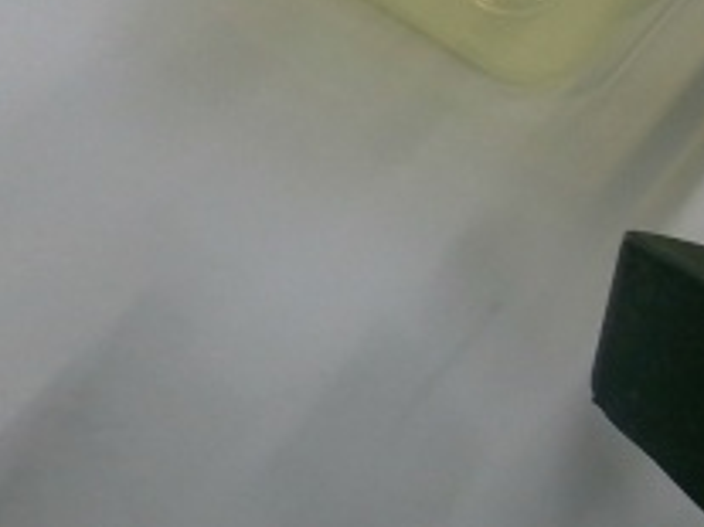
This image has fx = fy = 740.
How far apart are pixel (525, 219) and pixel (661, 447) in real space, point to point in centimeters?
~5.9 centimetres

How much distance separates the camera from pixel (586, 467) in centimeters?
~12.8 centimetres

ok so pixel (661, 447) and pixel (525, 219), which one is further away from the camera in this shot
Pixel (525, 219)

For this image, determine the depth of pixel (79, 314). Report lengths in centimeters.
~12.5 centimetres

